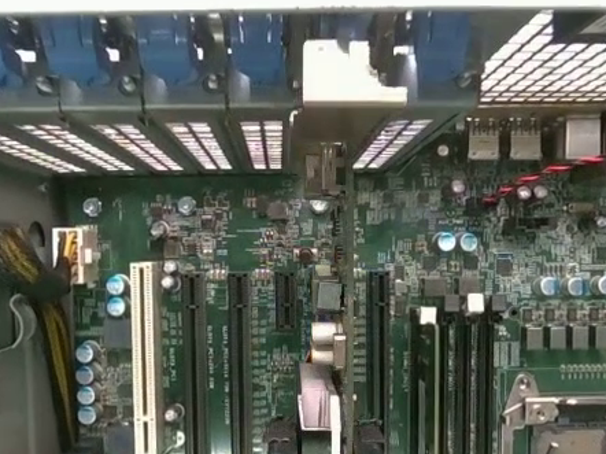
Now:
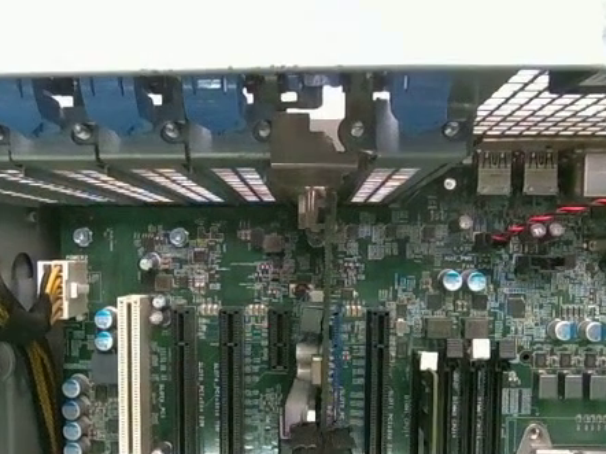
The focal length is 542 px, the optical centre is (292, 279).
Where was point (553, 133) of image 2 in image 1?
[538, 100]
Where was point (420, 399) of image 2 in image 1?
[419, 353]
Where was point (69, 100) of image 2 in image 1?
[116, 55]
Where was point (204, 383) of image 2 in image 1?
[213, 345]
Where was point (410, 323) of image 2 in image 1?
[408, 283]
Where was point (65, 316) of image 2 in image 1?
[80, 280]
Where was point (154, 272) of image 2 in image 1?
[163, 239]
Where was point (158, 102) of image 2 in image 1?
[200, 56]
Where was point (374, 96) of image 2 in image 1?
[395, 51]
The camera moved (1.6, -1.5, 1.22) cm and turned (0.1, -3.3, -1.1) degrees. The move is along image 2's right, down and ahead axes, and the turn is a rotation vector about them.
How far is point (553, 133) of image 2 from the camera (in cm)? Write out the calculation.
Same point in image 1: (538, 100)
Lens distortion: small
Corrected for the turn = (538, 100) rotated by (-0.1, 3.3, 1.1) degrees = (580, 101)
Shift in y = 101 - 133 = -32 px
Pixels from centre = 101 - 279 = -178 px
Depth = (focal length * move down - pixels from centre * move ahead) / shift = (542 * (-1.5) - (-178) * 1.22) / (-32) = (-813 - (-217.16)) / (-32) = -595.84 / (-32) = 18.6 cm
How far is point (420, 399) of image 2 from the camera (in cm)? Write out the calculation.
Same point in image 1: (419, 353)
Lens distortion: small
Corrected for the turn = (419, 353) rotated by (-0.1, 3.3, 1.1) degrees = (451, 358)
Shift in y = 358 - 399 = -41 px
Pixels from centre = 358 - 279 = 79 px
Depth = (focal length * move down - pixels from centre * move ahead) / shift = (542 * (-1.5) - 79 * 1.22) / (-41) = (-813 - 96.38) / (-41) = -909.38 / (-41) = 22.2 cm
